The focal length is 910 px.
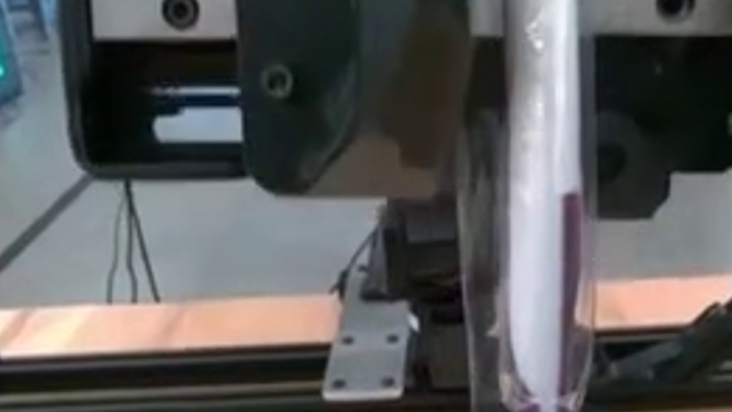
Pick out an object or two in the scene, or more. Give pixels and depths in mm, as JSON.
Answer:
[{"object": "slim wrapped toothbrush", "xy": [534, 133], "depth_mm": 97}]

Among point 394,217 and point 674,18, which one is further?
point 394,217

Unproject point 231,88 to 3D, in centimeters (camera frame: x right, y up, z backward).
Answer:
(-2.4, 2.1, -17.2)

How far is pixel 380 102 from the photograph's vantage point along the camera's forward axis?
0.11 metres

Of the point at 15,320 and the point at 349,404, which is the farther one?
the point at 15,320

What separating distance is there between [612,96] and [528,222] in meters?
0.07

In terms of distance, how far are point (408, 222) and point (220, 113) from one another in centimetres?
36.1

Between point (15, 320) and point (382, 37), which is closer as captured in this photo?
point (382, 37)

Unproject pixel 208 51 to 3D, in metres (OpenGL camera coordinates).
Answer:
(-0.027, 0.027, -0.168)

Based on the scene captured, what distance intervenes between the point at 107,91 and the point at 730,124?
0.11 meters

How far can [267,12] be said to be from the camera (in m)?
0.14

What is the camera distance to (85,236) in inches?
123.28

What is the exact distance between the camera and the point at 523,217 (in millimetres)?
97

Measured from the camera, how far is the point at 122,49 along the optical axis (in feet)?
0.55

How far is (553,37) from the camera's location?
9.7 centimetres

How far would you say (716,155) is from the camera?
0.16 m

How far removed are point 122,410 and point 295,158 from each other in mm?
479

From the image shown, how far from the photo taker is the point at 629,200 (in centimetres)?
16.4
